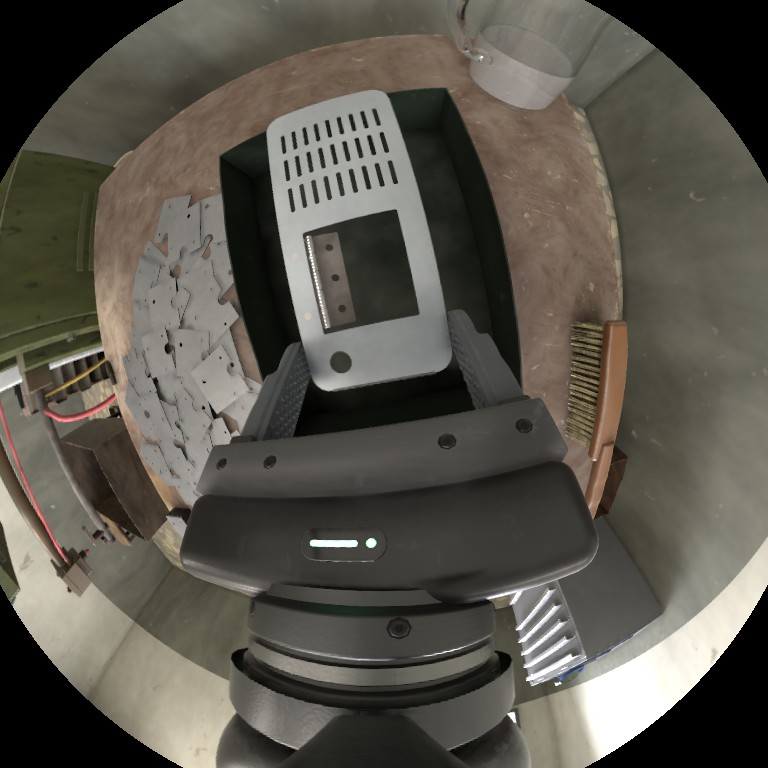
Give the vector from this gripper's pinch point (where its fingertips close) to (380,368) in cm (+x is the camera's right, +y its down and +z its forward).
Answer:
(0.3, 1.7, -0.2)

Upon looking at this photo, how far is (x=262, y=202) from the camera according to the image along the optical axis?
0.22 m

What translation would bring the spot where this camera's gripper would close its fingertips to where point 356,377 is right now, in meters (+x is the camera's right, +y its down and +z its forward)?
(-0.011, 0.022, 0.001)

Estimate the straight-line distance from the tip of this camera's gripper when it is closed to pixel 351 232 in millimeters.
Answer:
150

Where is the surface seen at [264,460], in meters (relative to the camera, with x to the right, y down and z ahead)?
(-0.036, 0.023, 0.070)

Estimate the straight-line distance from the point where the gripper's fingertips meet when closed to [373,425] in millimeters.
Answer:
105

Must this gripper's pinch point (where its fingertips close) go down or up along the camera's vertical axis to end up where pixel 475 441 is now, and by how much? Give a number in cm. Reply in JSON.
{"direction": "down", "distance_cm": 4.0}

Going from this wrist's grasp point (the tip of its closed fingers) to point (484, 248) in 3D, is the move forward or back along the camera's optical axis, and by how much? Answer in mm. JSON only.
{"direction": "forward", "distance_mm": 53}

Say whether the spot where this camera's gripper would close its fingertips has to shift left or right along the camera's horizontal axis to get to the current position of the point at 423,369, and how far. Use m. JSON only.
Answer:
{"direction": "right", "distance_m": 0.028}

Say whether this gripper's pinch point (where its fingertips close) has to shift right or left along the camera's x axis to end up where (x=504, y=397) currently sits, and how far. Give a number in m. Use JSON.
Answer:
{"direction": "right", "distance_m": 0.047}

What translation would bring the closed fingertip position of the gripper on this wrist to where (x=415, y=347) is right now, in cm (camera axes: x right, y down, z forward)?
(2.3, 0.6, -0.7)

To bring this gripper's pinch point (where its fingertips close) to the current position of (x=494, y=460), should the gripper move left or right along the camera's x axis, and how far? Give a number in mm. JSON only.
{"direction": "right", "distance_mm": 31}

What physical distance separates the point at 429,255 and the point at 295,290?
7.9cm

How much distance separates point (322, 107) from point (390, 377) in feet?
0.63

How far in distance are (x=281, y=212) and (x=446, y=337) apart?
0.410 feet

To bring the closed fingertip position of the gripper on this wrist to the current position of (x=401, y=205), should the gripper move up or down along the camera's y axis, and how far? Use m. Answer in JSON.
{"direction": "up", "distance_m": 0.073}

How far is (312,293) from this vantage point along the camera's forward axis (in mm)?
140

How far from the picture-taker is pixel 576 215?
19.9cm

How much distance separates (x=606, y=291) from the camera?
0.22 meters

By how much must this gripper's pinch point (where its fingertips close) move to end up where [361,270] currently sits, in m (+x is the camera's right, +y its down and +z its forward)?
(-0.017, -0.086, 0.089)
